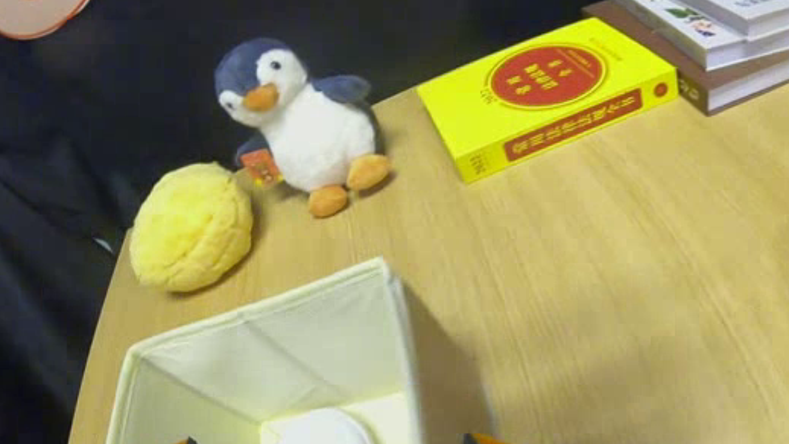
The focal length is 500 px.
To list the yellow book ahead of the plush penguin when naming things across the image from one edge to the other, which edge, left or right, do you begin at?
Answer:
right
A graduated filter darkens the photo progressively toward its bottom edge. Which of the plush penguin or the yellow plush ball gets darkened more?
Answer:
the yellow plush ball
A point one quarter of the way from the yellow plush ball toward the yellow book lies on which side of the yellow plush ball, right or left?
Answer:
right
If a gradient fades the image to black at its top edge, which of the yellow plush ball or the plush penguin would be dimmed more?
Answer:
the plush penguin
